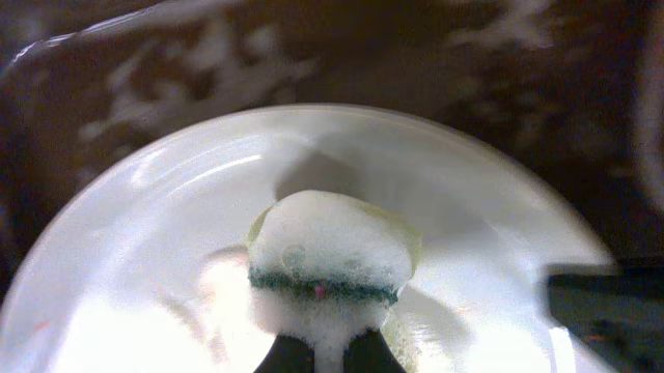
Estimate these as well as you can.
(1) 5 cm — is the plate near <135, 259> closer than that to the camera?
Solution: No.
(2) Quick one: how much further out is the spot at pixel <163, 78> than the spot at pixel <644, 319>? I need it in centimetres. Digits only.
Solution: 2.8
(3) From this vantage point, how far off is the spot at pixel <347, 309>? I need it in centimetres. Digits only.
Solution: 7.7
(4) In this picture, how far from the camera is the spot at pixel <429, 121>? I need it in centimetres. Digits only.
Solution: 10.5
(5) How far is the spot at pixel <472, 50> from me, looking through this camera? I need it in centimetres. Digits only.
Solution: 10.2
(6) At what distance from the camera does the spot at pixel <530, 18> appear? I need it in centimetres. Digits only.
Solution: 10.0
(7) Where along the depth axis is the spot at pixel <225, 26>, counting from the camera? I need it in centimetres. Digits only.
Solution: 10.4
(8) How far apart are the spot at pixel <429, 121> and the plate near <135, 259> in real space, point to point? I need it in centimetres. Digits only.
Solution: 10.5
